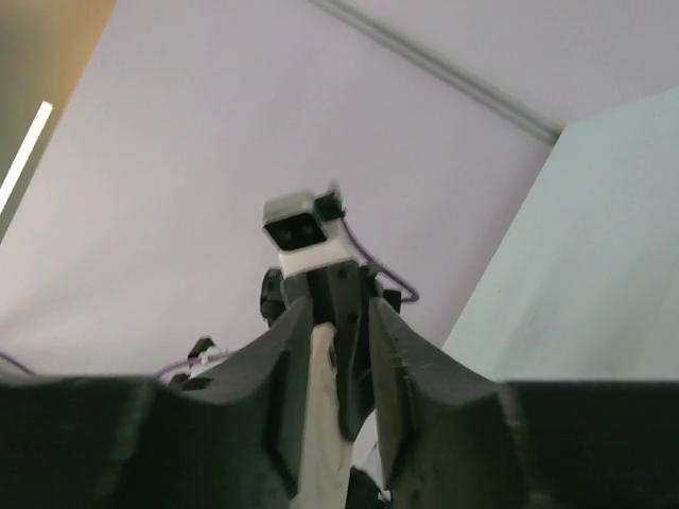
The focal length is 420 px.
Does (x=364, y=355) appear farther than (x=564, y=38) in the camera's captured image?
No

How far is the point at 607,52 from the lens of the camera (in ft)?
1.99

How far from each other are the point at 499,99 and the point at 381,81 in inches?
9.91

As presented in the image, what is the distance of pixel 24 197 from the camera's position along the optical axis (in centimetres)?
85.2

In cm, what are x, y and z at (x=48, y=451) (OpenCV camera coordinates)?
(-2.2, 1.5, 3.1)

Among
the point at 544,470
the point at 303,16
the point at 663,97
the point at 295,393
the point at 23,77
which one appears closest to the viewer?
the point at 544,470

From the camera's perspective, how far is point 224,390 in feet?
0.23

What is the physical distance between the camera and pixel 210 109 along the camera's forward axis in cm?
85.7

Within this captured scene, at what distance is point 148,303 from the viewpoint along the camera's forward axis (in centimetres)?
88.7

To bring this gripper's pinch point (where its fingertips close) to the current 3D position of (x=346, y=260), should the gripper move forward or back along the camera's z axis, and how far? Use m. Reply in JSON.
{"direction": "forward", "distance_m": 0.160}

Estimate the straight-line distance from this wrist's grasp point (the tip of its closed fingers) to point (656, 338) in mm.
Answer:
426

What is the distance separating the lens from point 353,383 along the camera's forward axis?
26.4 centimetres

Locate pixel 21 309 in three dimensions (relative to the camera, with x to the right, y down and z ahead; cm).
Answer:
(-68.6, 11.0, 87.2)

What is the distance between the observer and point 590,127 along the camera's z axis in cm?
75.8

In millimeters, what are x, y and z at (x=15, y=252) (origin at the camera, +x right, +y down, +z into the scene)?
(-690, -9, 861)

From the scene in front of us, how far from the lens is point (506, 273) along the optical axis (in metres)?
0.79

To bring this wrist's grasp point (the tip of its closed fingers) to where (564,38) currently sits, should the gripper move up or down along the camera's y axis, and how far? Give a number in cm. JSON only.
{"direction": "up", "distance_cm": 34.9}

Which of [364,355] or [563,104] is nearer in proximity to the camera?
[364,355]

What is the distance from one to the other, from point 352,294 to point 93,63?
2.805 feet

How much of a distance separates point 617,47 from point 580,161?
19.6 centimetres

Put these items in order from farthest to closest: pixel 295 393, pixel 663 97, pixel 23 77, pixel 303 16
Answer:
pixel 23 77
pixel 303 16
pixel 663 97
pixel 295 393

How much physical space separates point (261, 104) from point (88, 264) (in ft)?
1.64

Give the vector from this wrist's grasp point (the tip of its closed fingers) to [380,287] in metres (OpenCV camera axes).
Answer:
(0.030, 0.008, 0.185)

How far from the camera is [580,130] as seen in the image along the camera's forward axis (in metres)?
0.79

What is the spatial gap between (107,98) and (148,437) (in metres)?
0.99

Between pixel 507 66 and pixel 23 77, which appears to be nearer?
pixel 507 66

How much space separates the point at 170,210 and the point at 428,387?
895mm
